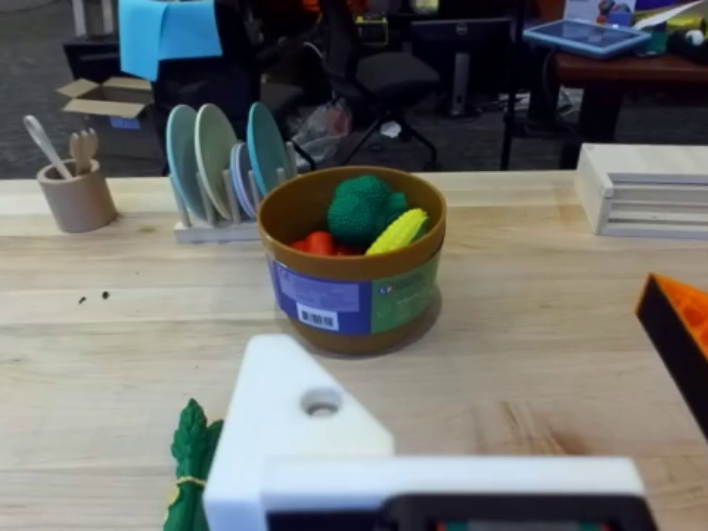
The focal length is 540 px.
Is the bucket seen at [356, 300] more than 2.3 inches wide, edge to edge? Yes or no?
yes

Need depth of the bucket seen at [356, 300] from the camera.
approximately 14.4 inches

